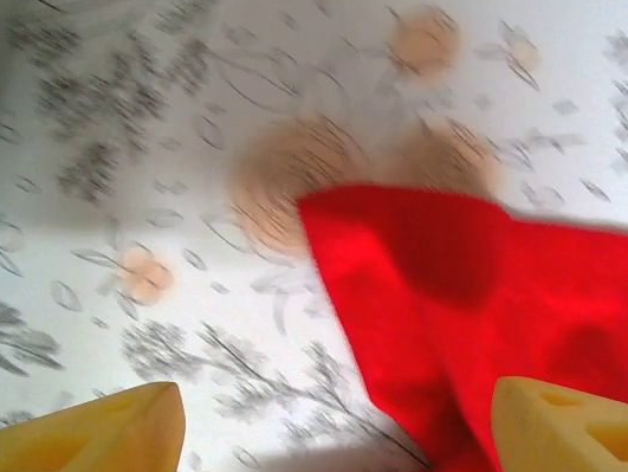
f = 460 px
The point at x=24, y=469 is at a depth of 0.068 m.
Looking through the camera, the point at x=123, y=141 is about 0.133 m away.
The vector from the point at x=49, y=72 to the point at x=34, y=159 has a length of 0.025 m.
